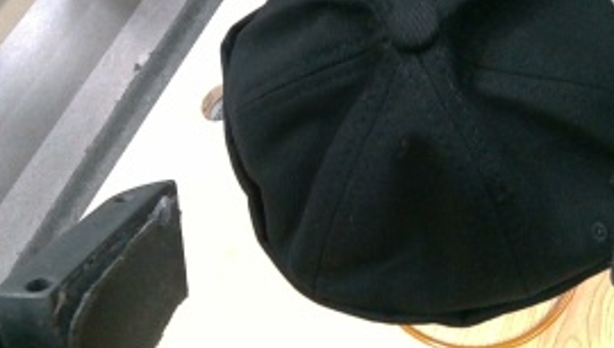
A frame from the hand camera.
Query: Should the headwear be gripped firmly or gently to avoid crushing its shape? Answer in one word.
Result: Gently
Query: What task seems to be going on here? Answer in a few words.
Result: Possibly picking up or placing a cap
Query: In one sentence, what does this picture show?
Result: A black fabric cap with a button on top lies on a pale surface, with a dark gripper finger at the lower left and an orange curved rim partly visible beneath the cap.
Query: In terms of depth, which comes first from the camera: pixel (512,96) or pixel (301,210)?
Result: Pixel (512,96).
